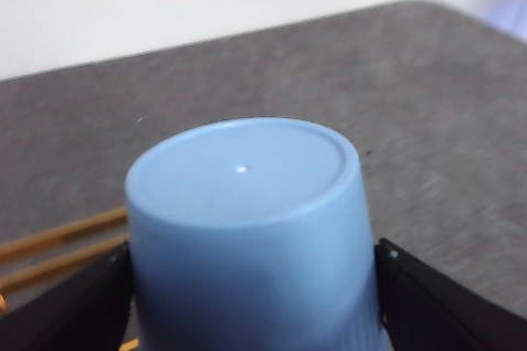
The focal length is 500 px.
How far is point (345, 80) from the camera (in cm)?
62.0
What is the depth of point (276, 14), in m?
0.686
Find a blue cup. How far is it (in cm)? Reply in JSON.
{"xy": [252, 246], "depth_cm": 9.7}
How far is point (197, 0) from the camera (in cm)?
61.6
